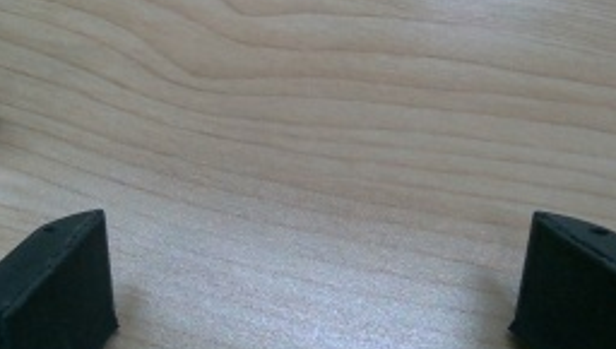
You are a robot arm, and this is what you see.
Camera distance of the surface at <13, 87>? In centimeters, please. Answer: 12.8 cm
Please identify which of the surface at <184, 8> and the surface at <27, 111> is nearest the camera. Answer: the surface at <27, 111>
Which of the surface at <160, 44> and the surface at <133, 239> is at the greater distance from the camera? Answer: the surface at <160, 44>
